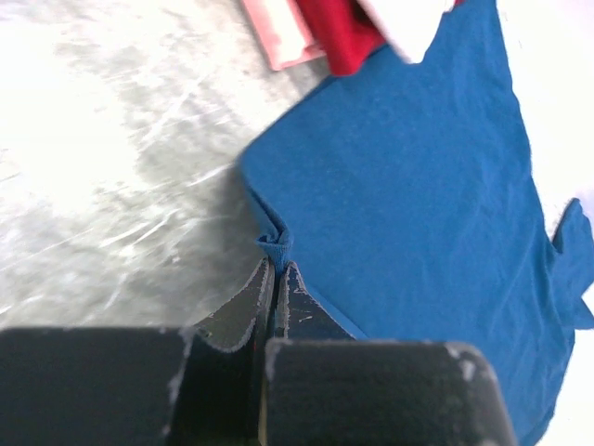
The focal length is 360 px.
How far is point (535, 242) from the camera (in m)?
0.47
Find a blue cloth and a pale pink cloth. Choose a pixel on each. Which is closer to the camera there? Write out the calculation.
Blue cloth: pixel (391, 185), depth ≈ 30.8 cm
Pale pink cloth: pixel (290, 45), depth ≈ 21.2 cm
Comparison: 21.2 < 30.8
Closer to the camera: pale pink cloth
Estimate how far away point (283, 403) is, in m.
0.03
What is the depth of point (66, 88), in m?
0.17
